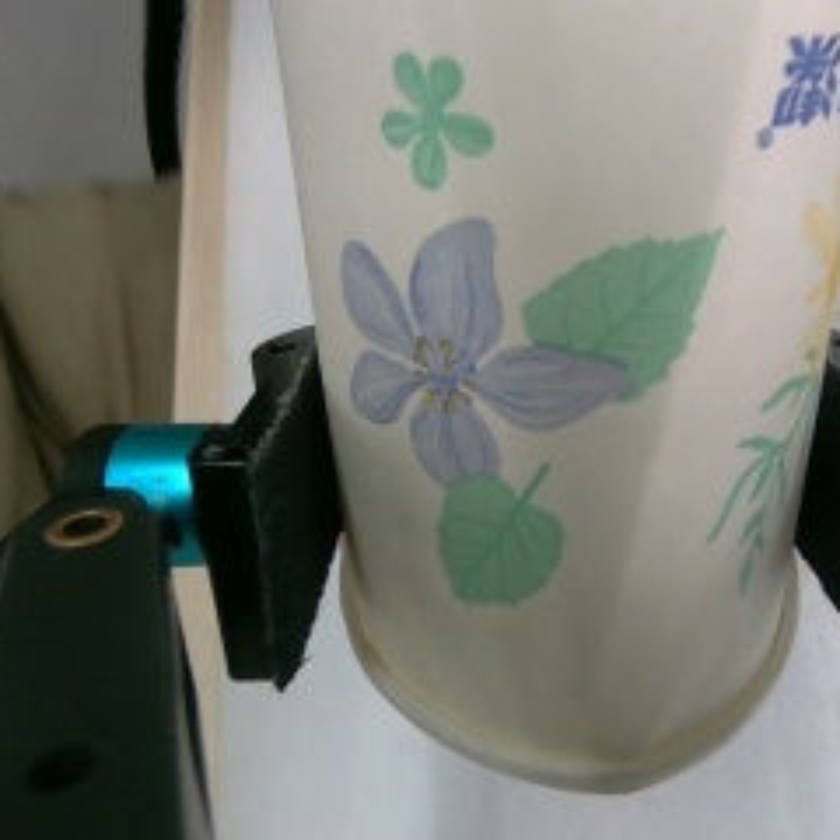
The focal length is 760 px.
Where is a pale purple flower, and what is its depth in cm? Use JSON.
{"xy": [540, 383], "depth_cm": 7.1}
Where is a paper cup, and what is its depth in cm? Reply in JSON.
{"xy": [575, 159], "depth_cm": 6.1}
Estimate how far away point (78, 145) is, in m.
1.177
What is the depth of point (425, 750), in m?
0.170
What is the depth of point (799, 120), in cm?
6.3
